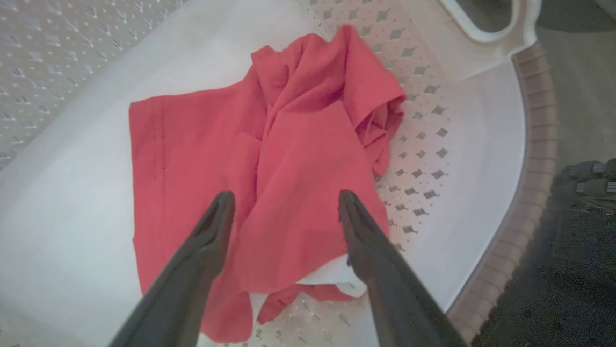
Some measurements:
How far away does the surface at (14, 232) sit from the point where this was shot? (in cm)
Estimated at 14.2 cm.

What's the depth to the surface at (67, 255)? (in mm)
I'd estimate 154 mm.

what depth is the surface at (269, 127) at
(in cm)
I'd estimate 14.3 cm.

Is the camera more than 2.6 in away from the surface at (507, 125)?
Yes

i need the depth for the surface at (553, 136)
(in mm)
120 mm or so.

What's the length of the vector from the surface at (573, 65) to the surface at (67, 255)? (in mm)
It's about 601 mm.

